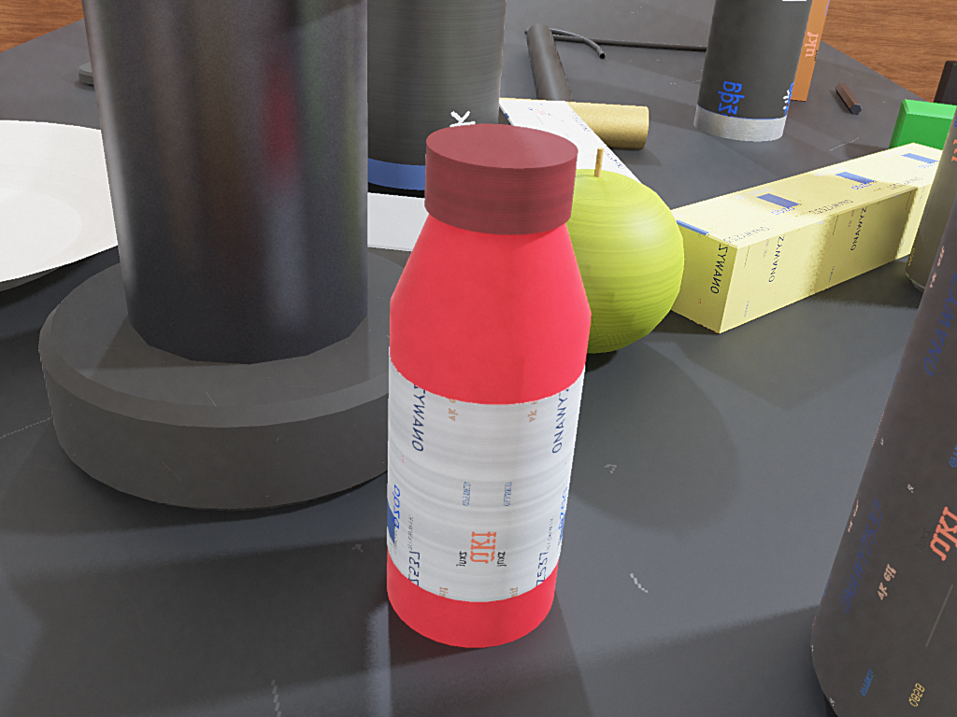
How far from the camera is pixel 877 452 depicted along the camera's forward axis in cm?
18.5

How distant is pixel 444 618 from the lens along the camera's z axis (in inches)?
8.35

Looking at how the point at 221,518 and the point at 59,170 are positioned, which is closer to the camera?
the point at 221,518

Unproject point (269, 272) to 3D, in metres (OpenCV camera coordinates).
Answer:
(-0.057, -0.024, 0.245)

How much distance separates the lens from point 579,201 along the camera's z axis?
0.311m

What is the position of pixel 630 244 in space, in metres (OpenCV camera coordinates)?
(0.052, -0.039, 0.306)

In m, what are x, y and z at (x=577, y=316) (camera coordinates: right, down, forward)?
(0.020, -0.009, 0.184)

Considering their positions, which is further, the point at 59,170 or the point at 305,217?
the point at 59,170

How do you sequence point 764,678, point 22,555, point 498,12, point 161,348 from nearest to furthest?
1. point 764,678
2. point 22,555
3. point 161,348
4. point 498,12

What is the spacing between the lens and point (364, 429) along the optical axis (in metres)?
0.254

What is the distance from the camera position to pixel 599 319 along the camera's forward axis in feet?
1.027

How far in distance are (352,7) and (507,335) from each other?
0.110 metres

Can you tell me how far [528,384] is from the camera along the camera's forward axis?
0.181 metres

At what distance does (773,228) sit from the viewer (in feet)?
1.206

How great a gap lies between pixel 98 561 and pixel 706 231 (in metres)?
0.250

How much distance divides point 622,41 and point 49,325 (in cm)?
76.7

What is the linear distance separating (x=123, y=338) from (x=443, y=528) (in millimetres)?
125

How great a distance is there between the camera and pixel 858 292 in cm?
41.2

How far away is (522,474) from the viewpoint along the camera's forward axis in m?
0.192

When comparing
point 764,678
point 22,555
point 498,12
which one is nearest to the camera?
point 764,678

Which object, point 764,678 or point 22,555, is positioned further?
point 22,555

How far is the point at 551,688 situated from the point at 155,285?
14.9cm

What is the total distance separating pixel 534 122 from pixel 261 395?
30.5cm
